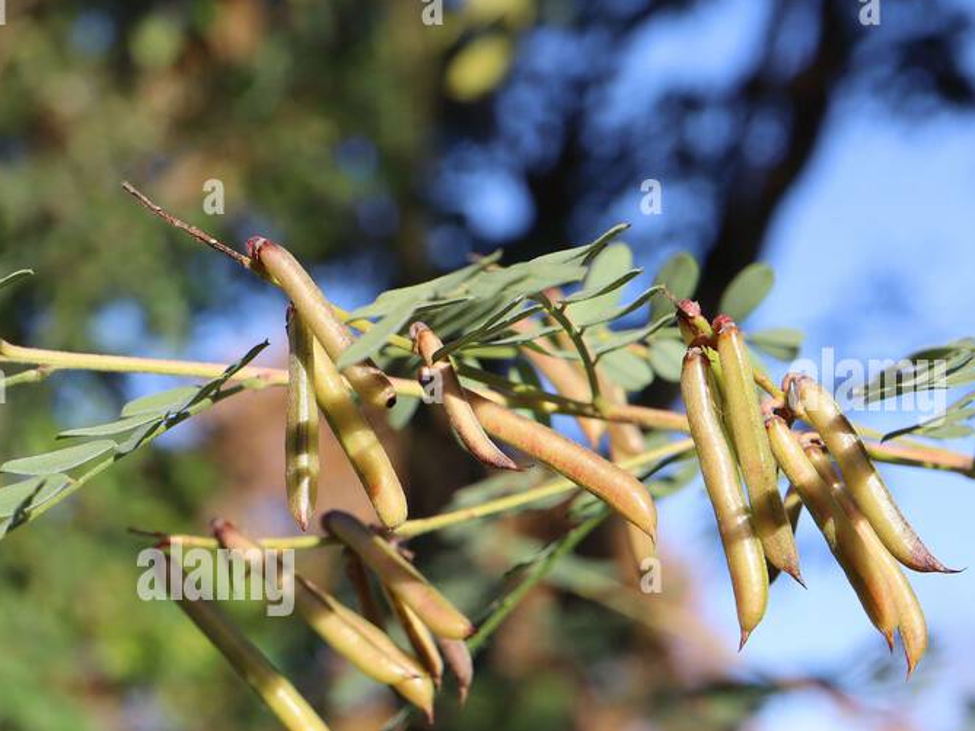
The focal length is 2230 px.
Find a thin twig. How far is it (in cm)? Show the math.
Position in the image: (185, 226)
Opposite edges: (123, 187), (252, 270)
Apparent size = √((252 - 123)² + (270 - 187)²) = 153 px
Physical size ≈ 2.0 cm
Depth = focal length · physical size / apparent size = 2230 · 2.0 / 153 = 29.2 cm
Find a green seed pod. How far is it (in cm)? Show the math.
Position in the image: (725, 497)
Opposite edges: (690, 350), (746, 641)
Apparent size = √((746 - 690)² + (641 - 350)²) = 296 px
Physical size ≈ 3.8 cm
Depth = focal length · physical size / apparent size = 2230 · 3.8 / 296 = 28.6 cm
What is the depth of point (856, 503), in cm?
28.5
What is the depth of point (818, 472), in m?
0.287
